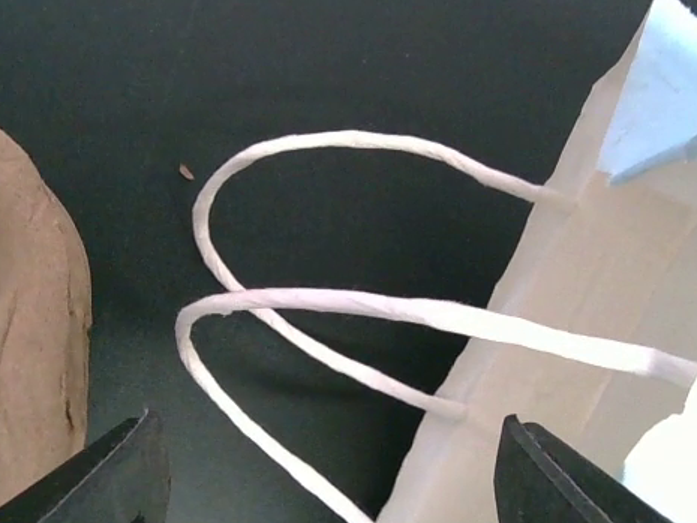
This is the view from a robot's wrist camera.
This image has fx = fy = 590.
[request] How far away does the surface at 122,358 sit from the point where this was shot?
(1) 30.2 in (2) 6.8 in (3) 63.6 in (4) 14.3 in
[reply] 2
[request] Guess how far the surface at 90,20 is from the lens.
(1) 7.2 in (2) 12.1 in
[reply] 1
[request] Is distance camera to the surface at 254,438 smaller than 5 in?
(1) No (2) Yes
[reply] 1
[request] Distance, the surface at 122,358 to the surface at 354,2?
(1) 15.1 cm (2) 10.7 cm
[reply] 1
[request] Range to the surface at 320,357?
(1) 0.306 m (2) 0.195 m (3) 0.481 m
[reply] 2
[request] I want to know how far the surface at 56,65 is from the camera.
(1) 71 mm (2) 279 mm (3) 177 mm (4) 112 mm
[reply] 3
